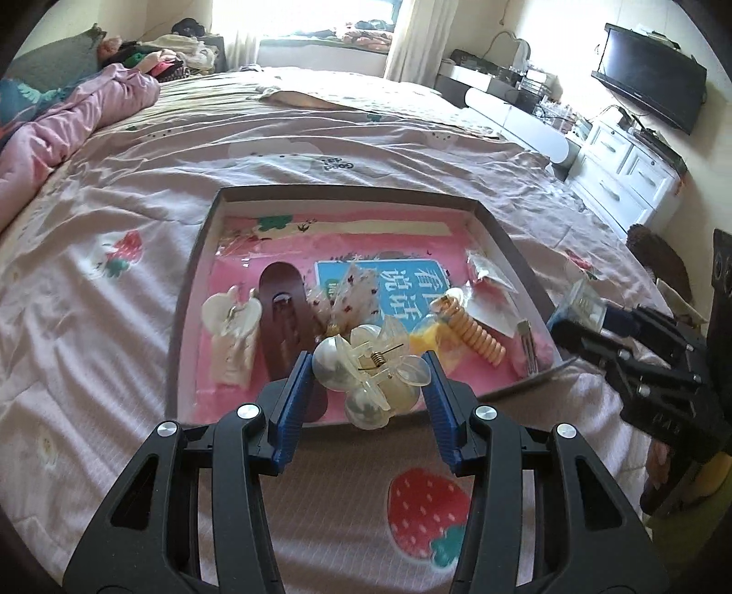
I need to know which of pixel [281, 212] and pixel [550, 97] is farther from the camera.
pixel [550, 97]
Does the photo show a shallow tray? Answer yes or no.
yes
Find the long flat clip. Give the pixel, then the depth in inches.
[286, 315], 7 in
